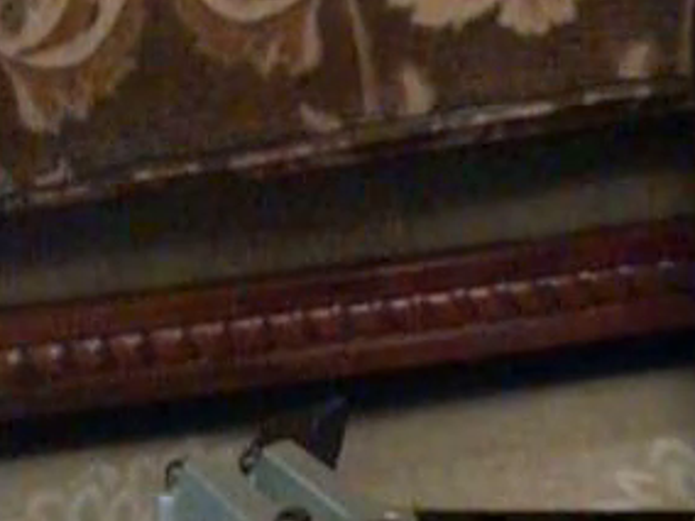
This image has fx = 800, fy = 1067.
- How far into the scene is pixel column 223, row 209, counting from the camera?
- roughly 807 mm
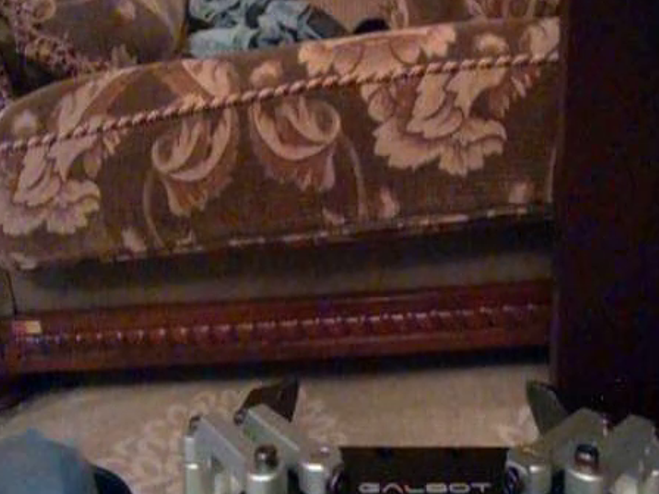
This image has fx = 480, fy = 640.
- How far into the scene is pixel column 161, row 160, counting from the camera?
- roughly 737 mm
